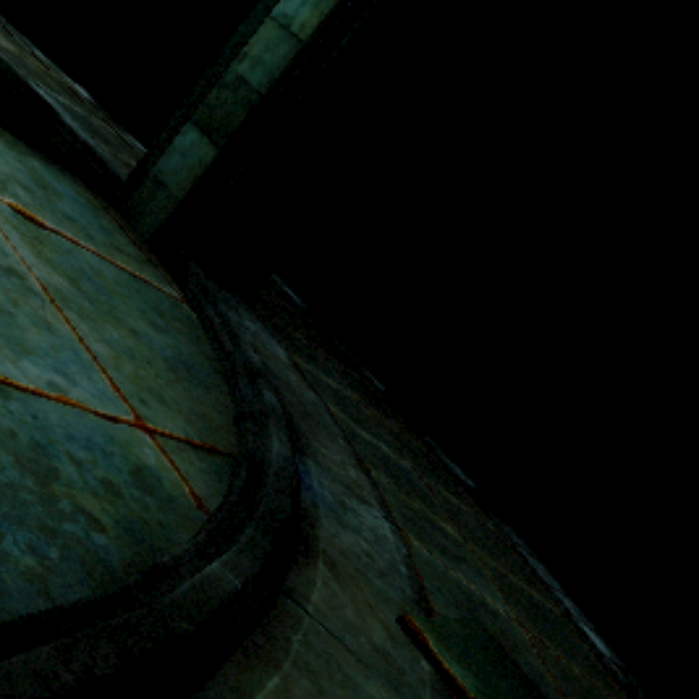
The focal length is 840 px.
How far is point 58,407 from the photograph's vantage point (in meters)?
2.40

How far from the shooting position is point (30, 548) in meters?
1.68

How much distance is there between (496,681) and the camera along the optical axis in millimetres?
2954

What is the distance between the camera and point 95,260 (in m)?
4.20

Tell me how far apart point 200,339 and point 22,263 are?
53.5 inches

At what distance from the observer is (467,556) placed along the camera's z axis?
477cm

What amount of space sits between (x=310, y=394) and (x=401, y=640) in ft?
8.50

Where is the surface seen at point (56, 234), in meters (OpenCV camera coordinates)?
(-1.41, -0.53, 4.04)

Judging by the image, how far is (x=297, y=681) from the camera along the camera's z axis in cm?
194

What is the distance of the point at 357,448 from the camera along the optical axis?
4920mm

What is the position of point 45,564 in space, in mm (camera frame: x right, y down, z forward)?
(-646, 458, 1677)

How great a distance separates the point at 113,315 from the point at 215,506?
1.30 metres

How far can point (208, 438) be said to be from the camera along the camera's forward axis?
3211 millimetres

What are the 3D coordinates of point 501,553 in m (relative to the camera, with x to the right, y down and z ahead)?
(1.03, 1.43, 5.73)

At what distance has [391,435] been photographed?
249 inches

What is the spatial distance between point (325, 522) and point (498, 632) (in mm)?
1214
